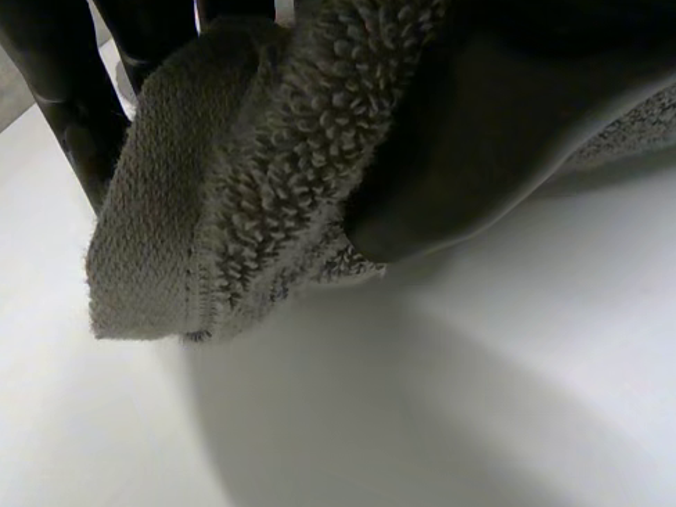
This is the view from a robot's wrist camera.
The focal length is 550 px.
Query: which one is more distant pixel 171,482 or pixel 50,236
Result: pixel 50,236
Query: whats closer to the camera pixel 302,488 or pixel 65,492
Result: pixel 302,488
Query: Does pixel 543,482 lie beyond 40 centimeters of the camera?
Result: no
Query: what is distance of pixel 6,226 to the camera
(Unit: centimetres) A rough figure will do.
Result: 41
